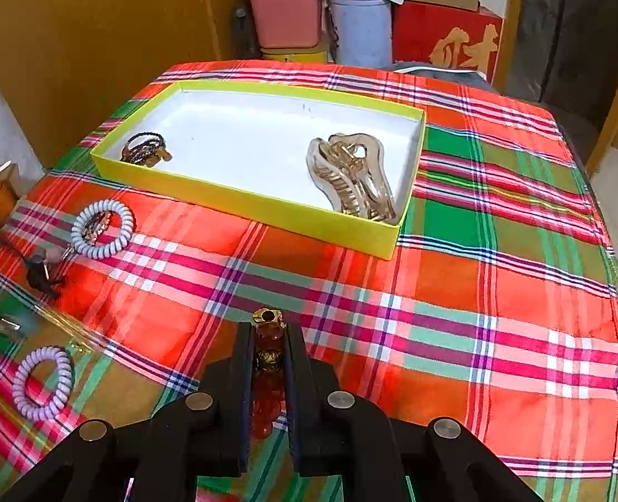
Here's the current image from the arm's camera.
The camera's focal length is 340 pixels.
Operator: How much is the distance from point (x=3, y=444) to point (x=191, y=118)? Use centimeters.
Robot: 35.9 centimeters
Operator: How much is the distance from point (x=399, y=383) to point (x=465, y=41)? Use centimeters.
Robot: 118.2 centimeters
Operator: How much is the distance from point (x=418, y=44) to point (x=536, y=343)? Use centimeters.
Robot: 108.8 centimeters
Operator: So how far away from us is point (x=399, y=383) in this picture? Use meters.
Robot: 0.174 meters
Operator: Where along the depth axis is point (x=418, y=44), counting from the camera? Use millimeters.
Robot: 949 millimeters
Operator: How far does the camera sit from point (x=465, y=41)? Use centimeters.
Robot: 91.7 centimeters
